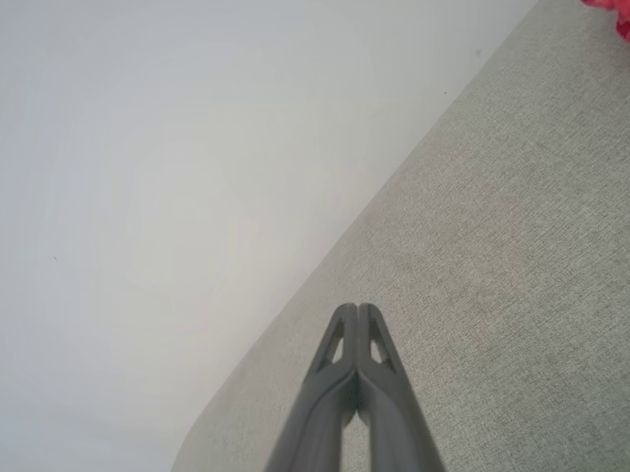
Pixel (597, 113) lies at roughly 187 mm from the camera.
Comparing pixel (97, 85) and pixel (613, 283), the more distant object is pixel (97, 85).
Seen from the camera, pixel (559, 197) lies at a depth of 181 mm.
